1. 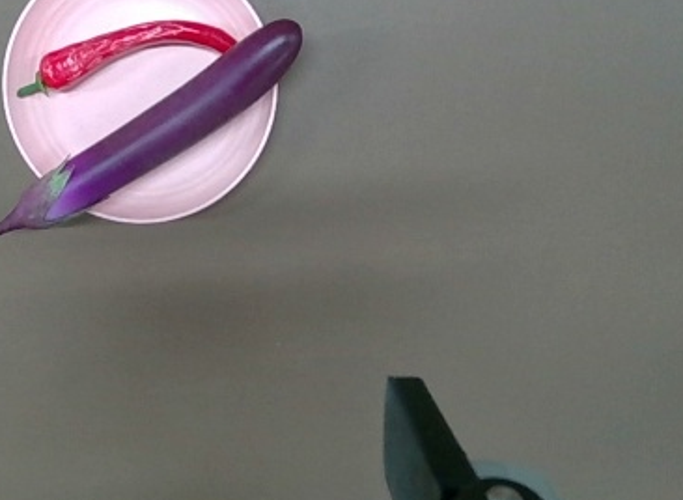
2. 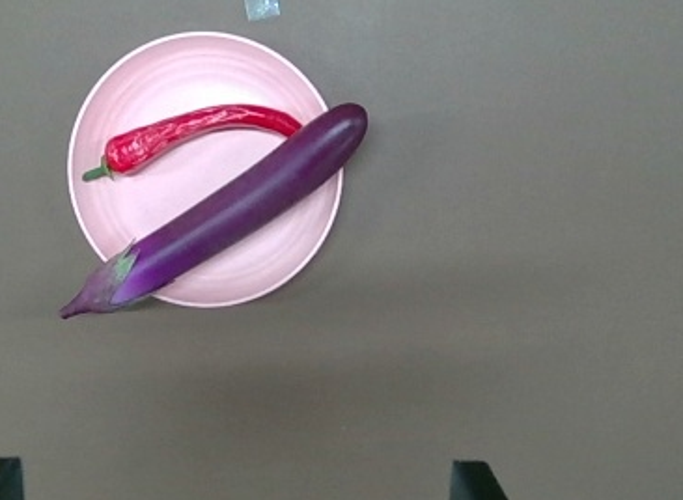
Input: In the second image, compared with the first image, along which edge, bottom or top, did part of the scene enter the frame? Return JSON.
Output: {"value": "top"}
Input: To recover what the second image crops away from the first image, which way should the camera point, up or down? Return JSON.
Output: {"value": "down"}
